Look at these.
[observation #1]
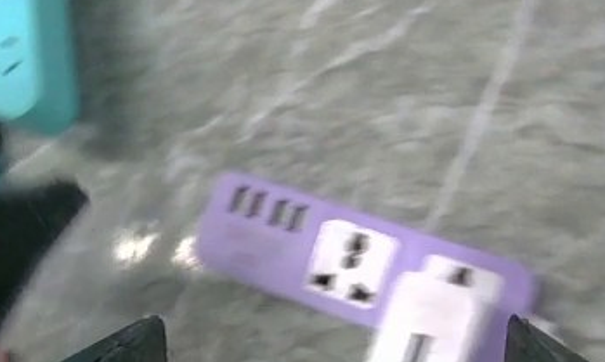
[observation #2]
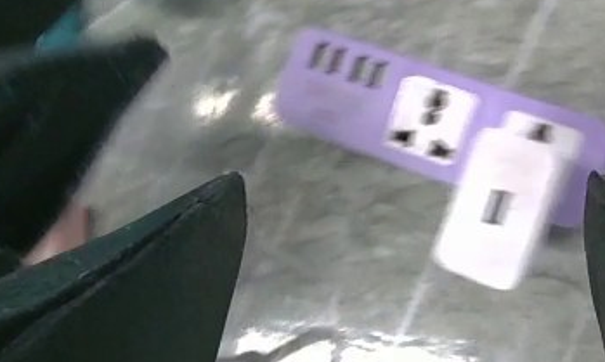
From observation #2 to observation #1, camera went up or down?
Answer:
up
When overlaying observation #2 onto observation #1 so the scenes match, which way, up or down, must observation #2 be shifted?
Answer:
down
